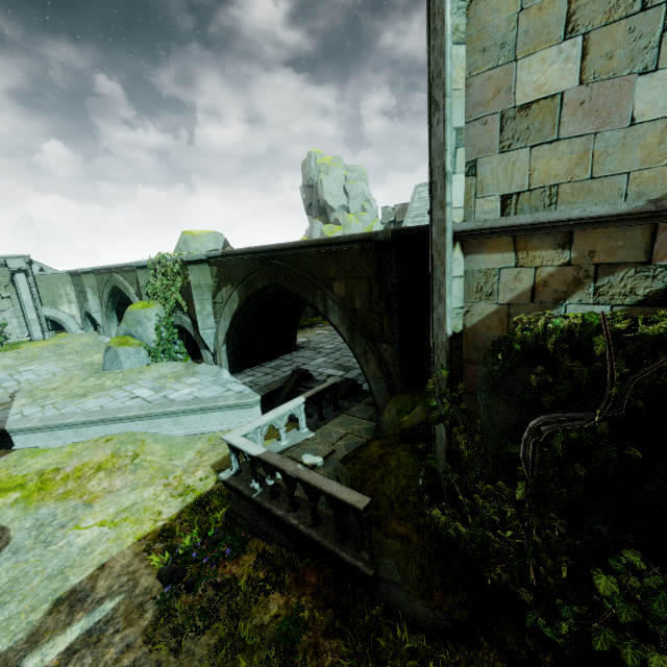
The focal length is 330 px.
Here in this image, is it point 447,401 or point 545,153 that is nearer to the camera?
point 545,153

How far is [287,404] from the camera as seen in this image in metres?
8.46

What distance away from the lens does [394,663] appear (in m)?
4.09

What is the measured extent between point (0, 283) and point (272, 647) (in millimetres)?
29601

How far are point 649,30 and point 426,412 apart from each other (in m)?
5.38

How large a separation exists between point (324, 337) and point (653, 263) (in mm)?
16112

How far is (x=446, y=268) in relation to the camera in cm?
454

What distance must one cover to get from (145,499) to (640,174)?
435 inches

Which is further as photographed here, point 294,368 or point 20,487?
point 294,368

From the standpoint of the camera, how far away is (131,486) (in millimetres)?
9055

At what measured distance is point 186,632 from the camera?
5.25 meters

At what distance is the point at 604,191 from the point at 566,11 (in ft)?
6.06

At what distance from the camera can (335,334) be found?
64.2 ft

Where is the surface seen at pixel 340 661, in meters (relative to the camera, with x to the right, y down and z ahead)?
(0.09, 4.33, 4.41)

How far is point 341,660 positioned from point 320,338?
15222 mm

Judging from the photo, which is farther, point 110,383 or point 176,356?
point 176,356

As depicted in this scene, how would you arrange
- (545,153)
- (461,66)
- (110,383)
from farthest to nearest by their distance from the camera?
(110,383) > (461,66) > (545,153)

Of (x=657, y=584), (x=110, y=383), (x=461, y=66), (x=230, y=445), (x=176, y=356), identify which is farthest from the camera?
(x=176, y=356)

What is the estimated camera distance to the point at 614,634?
10.5 ft

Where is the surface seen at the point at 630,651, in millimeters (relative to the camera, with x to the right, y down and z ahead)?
(2745, 2948, 3088)

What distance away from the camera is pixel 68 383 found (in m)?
14.7

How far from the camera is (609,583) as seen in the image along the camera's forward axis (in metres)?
3.12

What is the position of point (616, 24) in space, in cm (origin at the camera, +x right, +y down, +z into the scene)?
(272, -297, 320)
